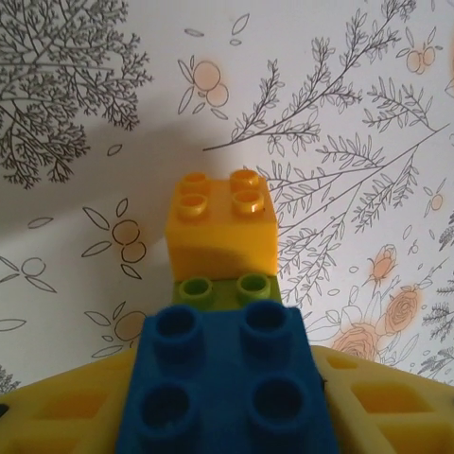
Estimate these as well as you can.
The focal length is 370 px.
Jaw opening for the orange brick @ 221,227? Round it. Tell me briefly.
It's about 3 centimeters across.
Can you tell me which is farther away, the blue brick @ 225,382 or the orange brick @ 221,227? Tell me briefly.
The more distant is the orange brick.
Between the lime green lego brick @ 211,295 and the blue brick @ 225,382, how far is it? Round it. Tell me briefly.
Looks like 3 centimeters.
